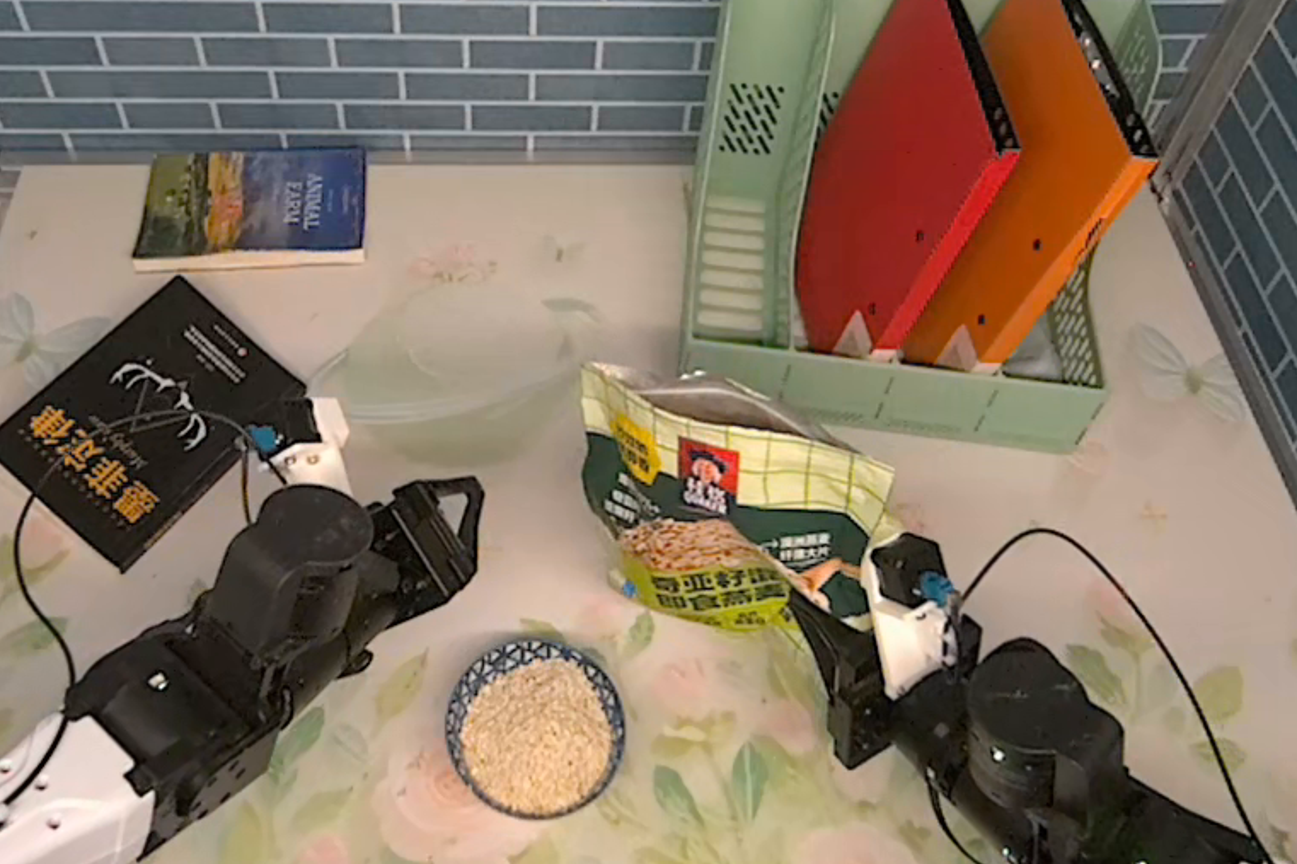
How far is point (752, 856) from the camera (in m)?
0.828
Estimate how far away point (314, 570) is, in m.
0.590
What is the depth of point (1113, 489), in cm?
101.5
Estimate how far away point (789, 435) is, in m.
0.701
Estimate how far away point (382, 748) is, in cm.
87.1
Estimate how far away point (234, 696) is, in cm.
61.1
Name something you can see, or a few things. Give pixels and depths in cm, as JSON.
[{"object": "blue patterned ceramic bowl", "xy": [536, 730], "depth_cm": 81.0}, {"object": "red binder folder", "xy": [926, 118], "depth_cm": 82.9}, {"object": "mint green file rack", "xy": [788, 24], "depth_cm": 104.1}, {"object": "orange binder folder", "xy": [1067, 111], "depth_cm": 87.8}, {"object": "blue Animal Farm book", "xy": [200, 207], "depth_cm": 118.6}, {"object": "black Murphy's law book", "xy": [125, 440], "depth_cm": 98.7}]
